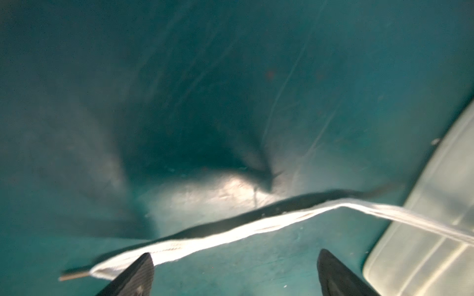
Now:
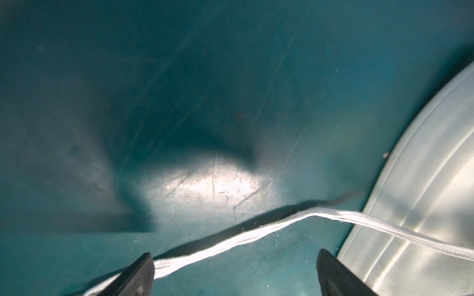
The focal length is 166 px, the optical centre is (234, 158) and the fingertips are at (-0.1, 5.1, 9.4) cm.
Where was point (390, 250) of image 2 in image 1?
[439, 255]
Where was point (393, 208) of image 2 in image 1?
[443, 204]
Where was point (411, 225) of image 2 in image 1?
[469, 226]
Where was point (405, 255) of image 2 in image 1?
[459, 262]
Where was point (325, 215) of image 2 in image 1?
[358, 207]
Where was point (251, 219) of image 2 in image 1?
[274, 204]
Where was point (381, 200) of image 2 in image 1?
[427, 195]
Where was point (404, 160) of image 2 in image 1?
[461, 146]
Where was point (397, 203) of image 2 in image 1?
[448, 199]
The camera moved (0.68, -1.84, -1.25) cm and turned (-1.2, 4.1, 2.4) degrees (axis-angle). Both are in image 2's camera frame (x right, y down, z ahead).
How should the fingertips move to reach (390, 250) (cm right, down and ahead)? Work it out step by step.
In image 1: (439, 255)
Lens distortion: small
With the camera's turn undone = (439, 255) rotated by (1.2, -4.1, -2.4) degrees = (413, 235)
Shift in x = 413 - 390 = 23 px
Pixels from centre = 413 - 234 = 179 px
Depth = (focal length * move right - pixels from centre * move ahead) / shift = (166 * 0.68 - 179 * (-1.25)) / 23 = (112.88 - (-223.75)) / 23 = 336.63 / 23 = 14.6 cm
Right of the camera: about 13.8 cm
Down from the camera: about 7.5 cm
From the fingertips = (right, down, depth) - fingertips = (13.8, 7.5, 14.6) - (-0.1, 5.1, 9.4) = (13.9, 2.4, 5.2) cm
Between the fingers? no
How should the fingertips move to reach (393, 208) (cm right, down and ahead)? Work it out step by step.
In image 1: (443, 204)
Lens distortion: small
With the camera's turn undone = (443, 204) rotated by (1.2, -4.1, -2.4) degrees = (415, 189)
Shift in x = 415 - 393 = 22 px
Pixels from centre = 415 - 234 = 181 px
Depth = (focal length * move right - pixels from centre * move ahead) / shift = (166 * 0.68 - 181 * (-1.25)) / 22 = (112.88 - (-226.25)) / 22 = 339.13 / 22 = 15.4 cm
Right of the camera: about 14.8 cm
Down from the camera: about 4.3 cm
From the fingertips = (right, down, depth) - fingertips = (14.8, 4.3, 15.4) - (-0.1, 5.1, 9.4) = (14.9, -0.8, 6.0) cm
Between the fingers? no
